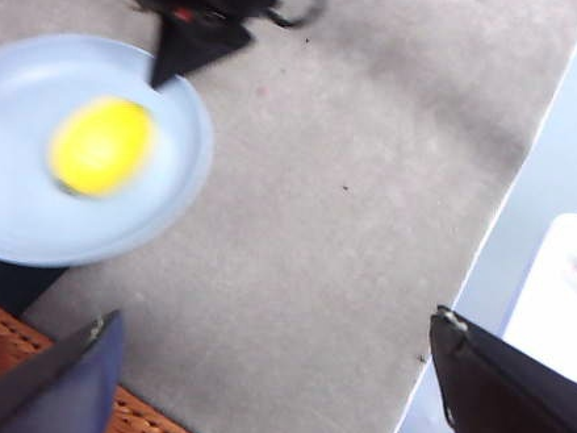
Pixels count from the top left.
**Question:** Does hugging the right side of the frame give more or less clearance from the plate at <8, 182> than hugging the left side?
**Answer:** more

**Question:** Pushing it toward the image centre, which direction does the plate at <8, 182> go: left or right?
**Answer:** right

